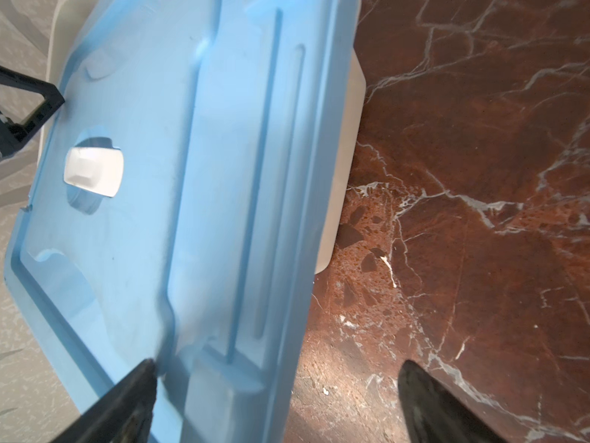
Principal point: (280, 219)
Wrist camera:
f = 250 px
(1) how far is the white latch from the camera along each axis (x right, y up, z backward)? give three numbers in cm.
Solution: (-11.6, 3.6, -16.2)
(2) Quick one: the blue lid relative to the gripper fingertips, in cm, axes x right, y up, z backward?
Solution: (-4.3, 3.2, -1.2)
